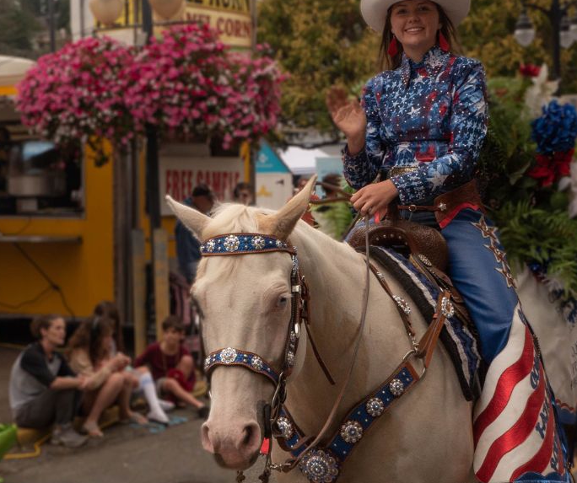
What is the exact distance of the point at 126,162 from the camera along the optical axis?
12.1 metres

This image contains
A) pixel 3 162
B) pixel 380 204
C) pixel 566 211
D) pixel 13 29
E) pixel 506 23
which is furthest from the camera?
pixel 13 29

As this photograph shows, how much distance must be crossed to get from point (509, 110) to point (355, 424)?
211 cm

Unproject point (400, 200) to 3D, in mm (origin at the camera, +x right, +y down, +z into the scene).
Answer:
(392, -145, 3774)

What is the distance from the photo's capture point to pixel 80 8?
70.3 feet

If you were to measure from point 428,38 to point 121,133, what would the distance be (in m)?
6.92

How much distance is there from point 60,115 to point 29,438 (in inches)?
130

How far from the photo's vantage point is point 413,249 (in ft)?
12.6

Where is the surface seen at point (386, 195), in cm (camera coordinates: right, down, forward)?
(33, -15, 364)

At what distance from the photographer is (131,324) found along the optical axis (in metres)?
12.2

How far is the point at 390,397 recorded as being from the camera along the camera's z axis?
134 inches

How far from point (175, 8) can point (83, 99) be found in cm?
138

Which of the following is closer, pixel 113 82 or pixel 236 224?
pixel 236 224

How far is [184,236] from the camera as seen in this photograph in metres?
11.1

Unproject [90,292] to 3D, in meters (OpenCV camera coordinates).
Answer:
(-2.27, 0.59, 12.23)

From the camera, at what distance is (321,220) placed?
5.10 m

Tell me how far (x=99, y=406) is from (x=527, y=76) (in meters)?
5.21

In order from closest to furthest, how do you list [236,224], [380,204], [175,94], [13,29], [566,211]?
[236,224]
[380,204]
[566,211]
[175,94]
[13,29]

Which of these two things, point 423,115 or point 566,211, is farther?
point 566,211

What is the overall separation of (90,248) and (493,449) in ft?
29.9

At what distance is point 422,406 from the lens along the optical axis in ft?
11.4

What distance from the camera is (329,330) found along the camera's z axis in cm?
332

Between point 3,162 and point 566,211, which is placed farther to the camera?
point 3,162
